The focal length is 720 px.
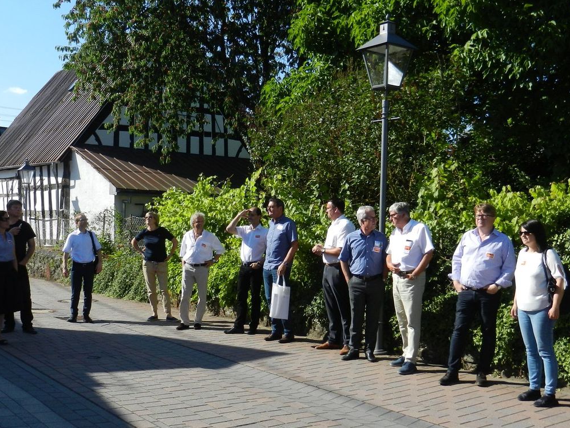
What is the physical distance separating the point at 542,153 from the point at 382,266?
7.69 meters

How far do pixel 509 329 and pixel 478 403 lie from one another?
1069 mm

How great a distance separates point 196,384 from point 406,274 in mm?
2523

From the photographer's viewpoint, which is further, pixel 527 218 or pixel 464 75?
pixel 464 75

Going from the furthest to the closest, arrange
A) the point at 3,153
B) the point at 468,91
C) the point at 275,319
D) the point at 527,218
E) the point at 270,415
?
the point at 3,153 → the point at 468,91 → the point at 275,319 → the point at 527,218 → the point at 270,415

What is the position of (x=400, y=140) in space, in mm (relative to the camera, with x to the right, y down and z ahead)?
(1919, -1227, 12084)

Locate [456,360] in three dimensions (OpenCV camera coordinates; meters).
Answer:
(1.73, 1.47, 7.30)

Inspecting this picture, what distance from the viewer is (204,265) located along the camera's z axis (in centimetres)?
1116

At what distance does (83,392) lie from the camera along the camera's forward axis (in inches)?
274

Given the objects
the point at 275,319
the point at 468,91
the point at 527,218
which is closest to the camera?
the point at 527,218

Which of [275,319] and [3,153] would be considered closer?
[275,319]

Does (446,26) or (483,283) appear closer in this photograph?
(483,283)

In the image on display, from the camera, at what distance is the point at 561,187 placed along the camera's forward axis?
8063mm

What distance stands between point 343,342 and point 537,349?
3050 millimetres

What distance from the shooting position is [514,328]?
24.1ft

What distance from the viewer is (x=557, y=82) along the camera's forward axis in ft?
46.6

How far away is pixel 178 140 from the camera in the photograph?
3015 centimetres

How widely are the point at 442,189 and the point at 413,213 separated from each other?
1.70ft

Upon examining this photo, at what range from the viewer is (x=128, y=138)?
28911 millimetres

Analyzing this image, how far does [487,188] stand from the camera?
12348 millimetres

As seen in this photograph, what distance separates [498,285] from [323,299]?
125 inches

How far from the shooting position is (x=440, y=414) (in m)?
6.26

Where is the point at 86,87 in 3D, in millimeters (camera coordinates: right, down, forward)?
(-6748, -4289, 24634)
